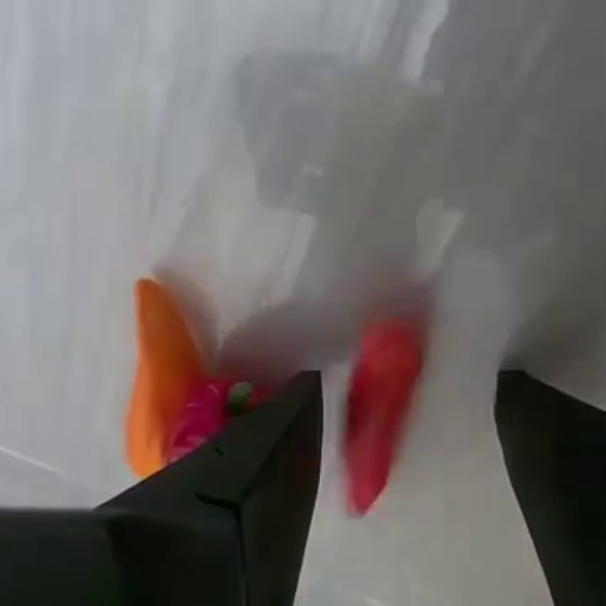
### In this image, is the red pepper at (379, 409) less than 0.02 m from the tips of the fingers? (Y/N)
Y.

